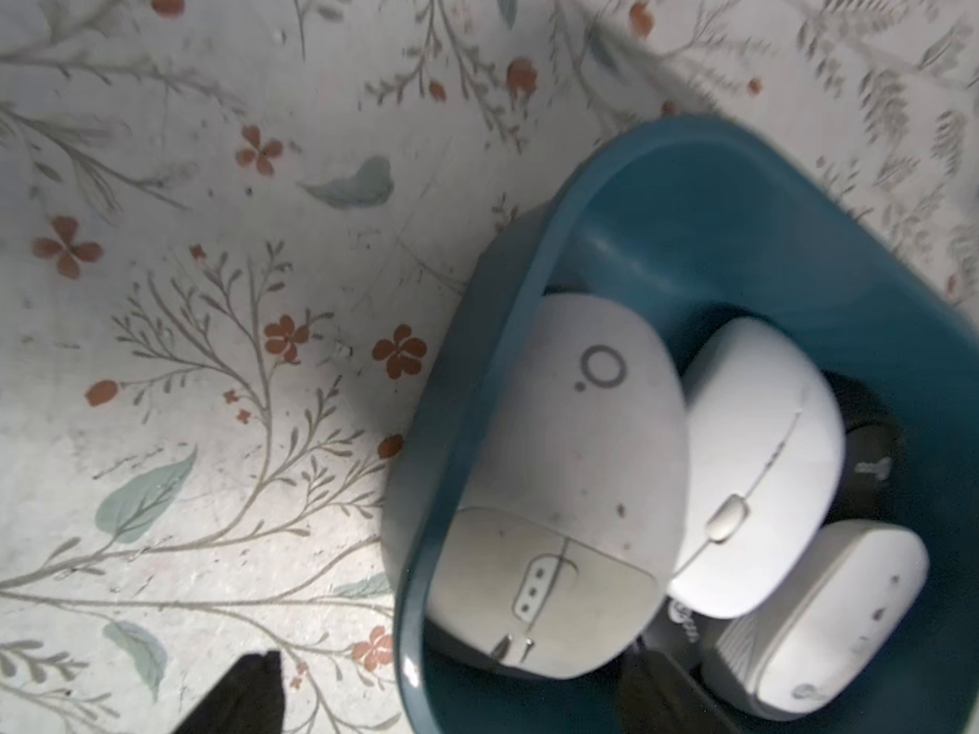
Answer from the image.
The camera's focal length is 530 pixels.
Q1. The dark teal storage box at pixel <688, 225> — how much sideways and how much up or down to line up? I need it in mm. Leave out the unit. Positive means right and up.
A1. [+77, +53]

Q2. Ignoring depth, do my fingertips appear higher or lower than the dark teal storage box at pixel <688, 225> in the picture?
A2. lower

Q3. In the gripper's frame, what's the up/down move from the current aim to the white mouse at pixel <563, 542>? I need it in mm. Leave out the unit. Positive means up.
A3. +2

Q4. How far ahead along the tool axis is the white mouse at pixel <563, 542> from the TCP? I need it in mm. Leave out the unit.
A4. 30

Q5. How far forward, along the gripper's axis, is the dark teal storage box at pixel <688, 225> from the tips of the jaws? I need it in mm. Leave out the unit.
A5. 107

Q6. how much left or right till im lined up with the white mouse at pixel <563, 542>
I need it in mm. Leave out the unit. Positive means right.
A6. +27

